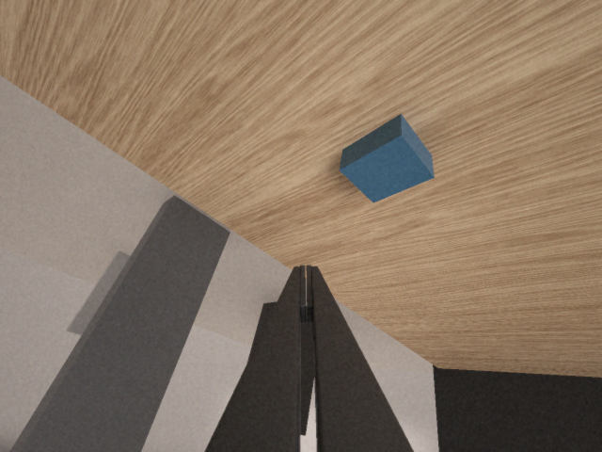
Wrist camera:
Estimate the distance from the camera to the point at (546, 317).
33.6 centimetres.
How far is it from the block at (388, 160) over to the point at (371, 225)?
9.7 centimetres.
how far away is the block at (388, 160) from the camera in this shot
16.7 centimetres.
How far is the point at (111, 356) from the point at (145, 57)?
145.1 centimetres.
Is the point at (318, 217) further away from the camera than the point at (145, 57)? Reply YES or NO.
YES.
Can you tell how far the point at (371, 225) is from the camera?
25.5 centimetres.
